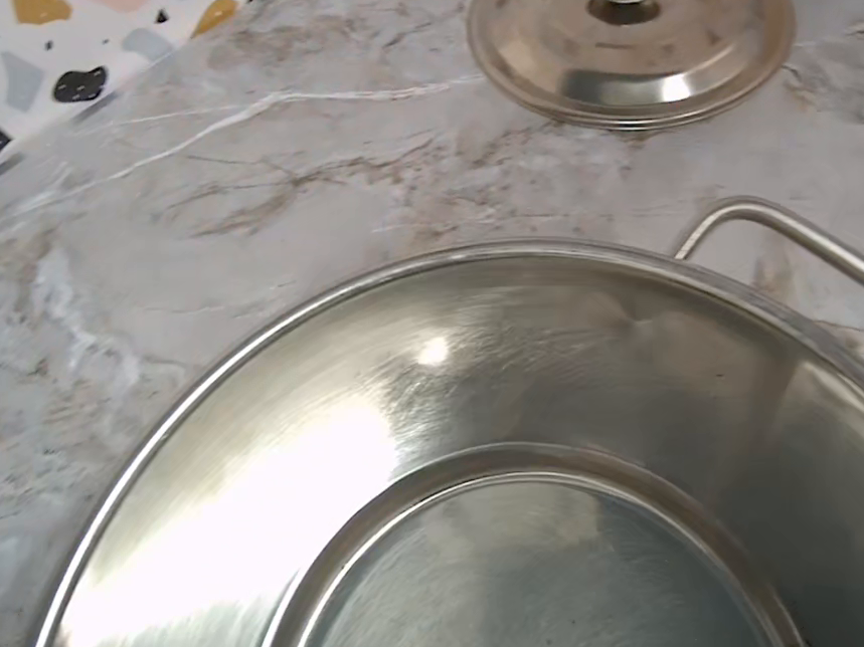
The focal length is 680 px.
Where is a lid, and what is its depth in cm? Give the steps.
Pixel: (628, 23)
Edges: (468, 26), (794, 26)
Span in pixels = 794 - 468 = 326 px
True span ≈ 25.9 cm
Depth = focal length * true span / span in pixels = 680 * 25.9 / 326 = 54.0 cm
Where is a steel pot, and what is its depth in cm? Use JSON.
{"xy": [547, 466], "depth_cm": 35.8}
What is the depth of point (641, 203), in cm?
45.8
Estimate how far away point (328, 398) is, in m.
0.256
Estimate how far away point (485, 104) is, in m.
0.520
